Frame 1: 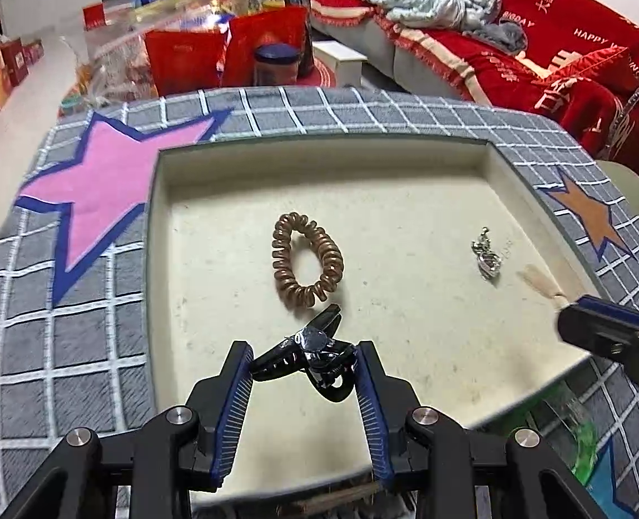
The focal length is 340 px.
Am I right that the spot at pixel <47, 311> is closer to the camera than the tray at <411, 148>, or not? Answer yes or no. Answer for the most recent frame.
yes
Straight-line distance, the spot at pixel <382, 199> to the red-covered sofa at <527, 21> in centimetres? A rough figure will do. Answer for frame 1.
171 cm
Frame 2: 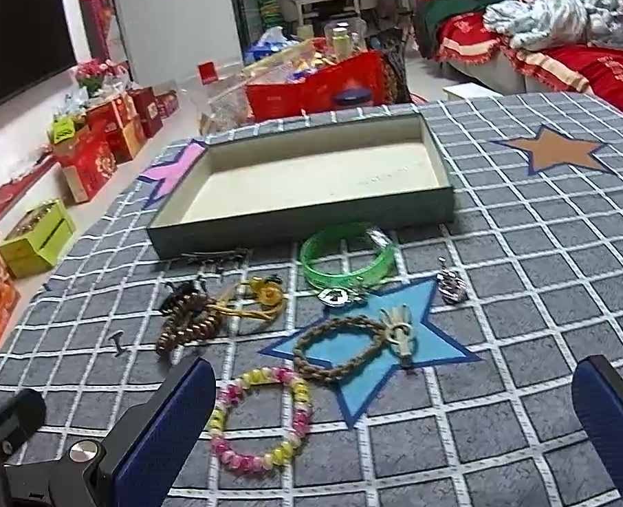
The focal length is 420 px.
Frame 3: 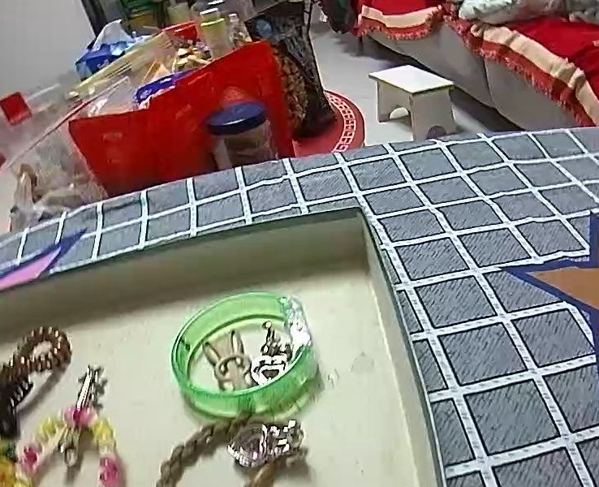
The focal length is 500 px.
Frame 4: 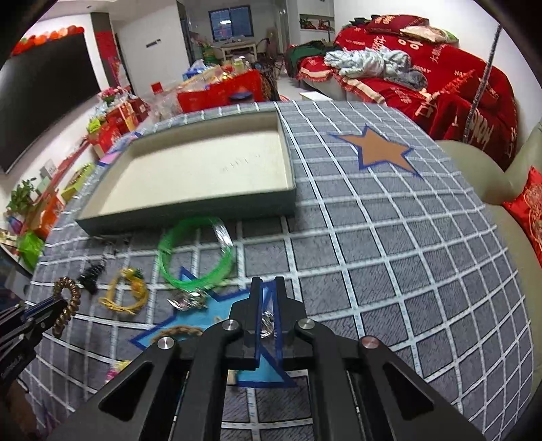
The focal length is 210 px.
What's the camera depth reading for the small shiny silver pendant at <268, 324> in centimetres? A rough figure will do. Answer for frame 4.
14 cm
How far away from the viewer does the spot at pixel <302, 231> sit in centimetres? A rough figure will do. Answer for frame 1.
21 cm
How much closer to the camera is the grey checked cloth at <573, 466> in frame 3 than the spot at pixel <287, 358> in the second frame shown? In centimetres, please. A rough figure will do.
10 cm
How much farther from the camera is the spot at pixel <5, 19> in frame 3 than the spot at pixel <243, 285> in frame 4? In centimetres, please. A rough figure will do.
354 cm
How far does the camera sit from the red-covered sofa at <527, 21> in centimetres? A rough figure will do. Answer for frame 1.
113 cm
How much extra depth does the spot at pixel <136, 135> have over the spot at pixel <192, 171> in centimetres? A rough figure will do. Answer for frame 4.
16 cm
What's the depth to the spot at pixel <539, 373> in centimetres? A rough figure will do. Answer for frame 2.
21 cm
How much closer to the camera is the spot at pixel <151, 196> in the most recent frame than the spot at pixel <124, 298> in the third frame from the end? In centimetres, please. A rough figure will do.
12 cm
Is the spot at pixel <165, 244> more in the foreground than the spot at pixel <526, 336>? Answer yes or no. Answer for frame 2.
no
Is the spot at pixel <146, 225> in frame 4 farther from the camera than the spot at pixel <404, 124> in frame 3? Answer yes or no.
no
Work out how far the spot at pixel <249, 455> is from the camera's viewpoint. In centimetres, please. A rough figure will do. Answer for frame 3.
20 cm
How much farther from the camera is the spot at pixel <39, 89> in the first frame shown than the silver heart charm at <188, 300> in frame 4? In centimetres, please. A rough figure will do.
131 cm
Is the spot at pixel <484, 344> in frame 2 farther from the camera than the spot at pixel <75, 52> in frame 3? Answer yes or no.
no
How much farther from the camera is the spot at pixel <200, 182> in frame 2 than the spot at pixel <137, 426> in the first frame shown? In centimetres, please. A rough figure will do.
39 cm
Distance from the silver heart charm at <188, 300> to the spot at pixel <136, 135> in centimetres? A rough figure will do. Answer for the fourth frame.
49 cm
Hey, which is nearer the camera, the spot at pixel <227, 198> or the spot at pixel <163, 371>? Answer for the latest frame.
the spot at pixel <163, 371>
